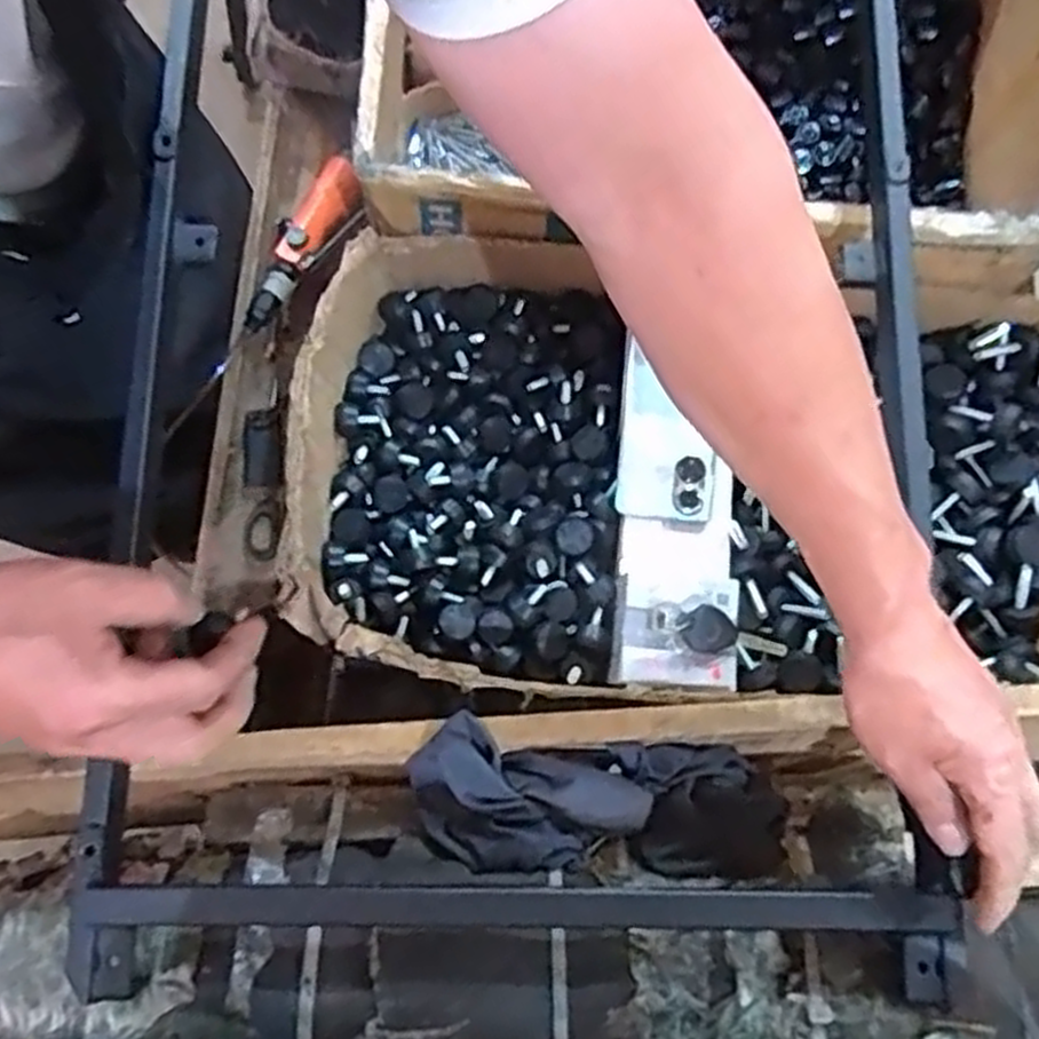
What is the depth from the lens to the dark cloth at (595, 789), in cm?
55.5
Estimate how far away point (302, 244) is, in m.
0.799
